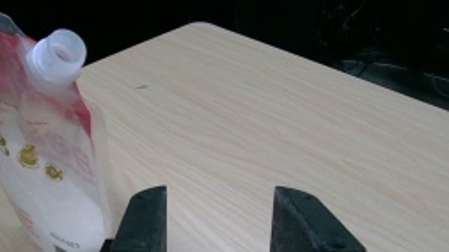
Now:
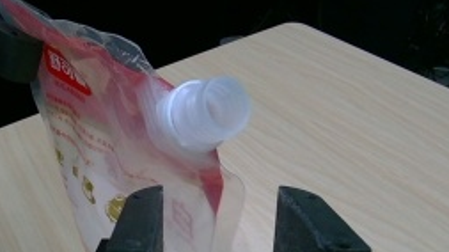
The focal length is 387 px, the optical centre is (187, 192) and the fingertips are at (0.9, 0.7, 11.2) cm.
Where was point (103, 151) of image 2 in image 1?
[9, 110]
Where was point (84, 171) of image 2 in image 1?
out of view
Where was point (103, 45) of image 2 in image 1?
out of view
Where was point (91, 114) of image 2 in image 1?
out of view
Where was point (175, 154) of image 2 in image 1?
[49, 91]
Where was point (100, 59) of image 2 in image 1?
out of view
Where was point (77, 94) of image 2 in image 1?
out of view
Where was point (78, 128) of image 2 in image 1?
out of view
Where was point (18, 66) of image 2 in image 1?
out of view
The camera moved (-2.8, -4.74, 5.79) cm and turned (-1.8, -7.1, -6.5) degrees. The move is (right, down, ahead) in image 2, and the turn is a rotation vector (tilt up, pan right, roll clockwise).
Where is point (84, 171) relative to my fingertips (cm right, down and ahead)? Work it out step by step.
In image 1: out of view, so can't triangulate
Depth ≈ 19.0 cm
Right of the camera = (x − centre x) × depth ÷ focal length = (84 − 187) × 19.0 ÷ 387 = -5.1 cm
Down from the camera = (y − centre y) × depth ÷ focal length = (171 − 192) × 19.0 ÷ 387 = -1.0 cm
From the fingertips = (right, down, depth) − fingertips = (-5.1, -1.0, 19.0) − (0.9, 0.7, 11.2) = (-6.0, -1.7, 7.8) cm
Between the fingers? no
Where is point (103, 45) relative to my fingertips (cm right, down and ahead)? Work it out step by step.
In image 1: out of view, so can't triangulate
Depth ≈ 14.0 cm
Right of the camera = (x − centre x) × depth ÷ focal length = (103 − 187) × 14.0 ÷ 387 = -3.0 cm
Down from the camera = (y − centre y) × depth ÷ focal length = (45 − 192) × 14.0 ÷ 387 = -5.3 cm
From the fingertips = (right, down, depth) − fingertips = (-3.0, -5.3, 14.0) − (0.9, 0.7, 11.2) = (-3.9, -6.0, 2.8) cm
Between the fingers? no
